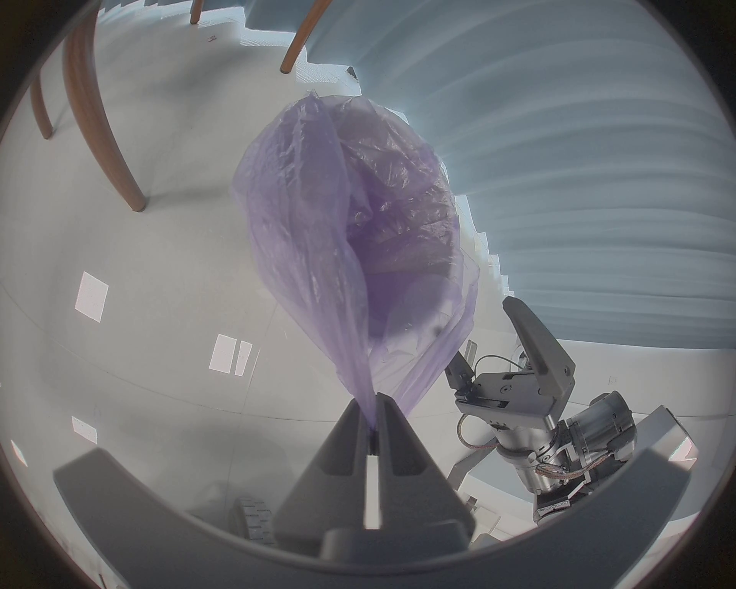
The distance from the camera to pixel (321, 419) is 15.0 inches.
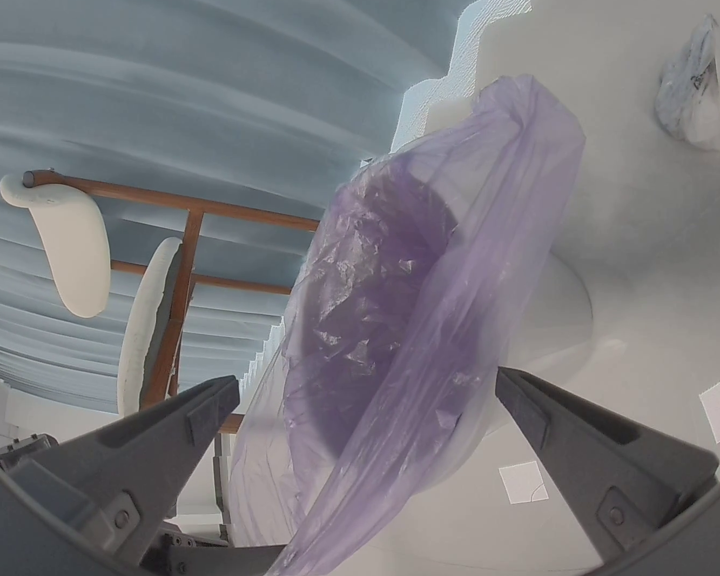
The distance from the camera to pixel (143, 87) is 14.1 inches.
